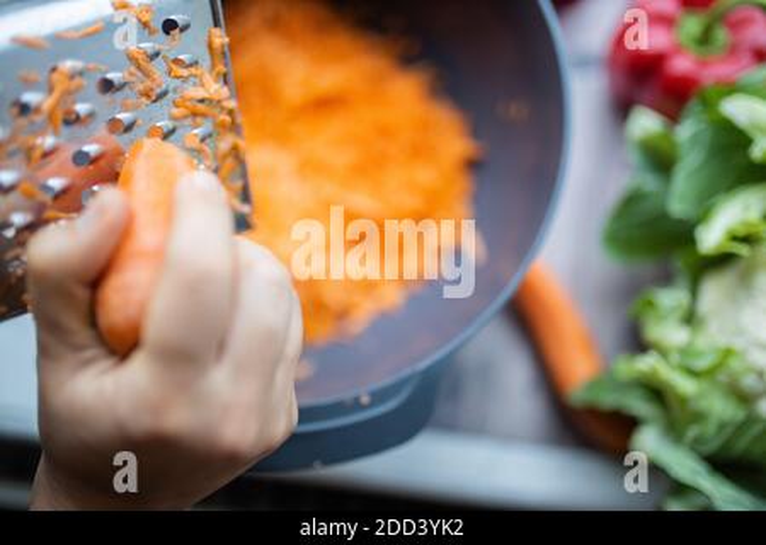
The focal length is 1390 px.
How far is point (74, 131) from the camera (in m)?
0.585
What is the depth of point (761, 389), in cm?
80.3
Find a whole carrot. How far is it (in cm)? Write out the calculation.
Location: (140, 240)
Edges: (114, 351), (164, 142)
Size in pixels = sqrt((164 - 114)^2 + (351 - 142)^2) = 215 px
Actual size ≈ 8.5 cm
Depth = focal length * actual size / size in pixels = 1390 * 8.5 / 215 = 55.0 cm
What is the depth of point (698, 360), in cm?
81.1
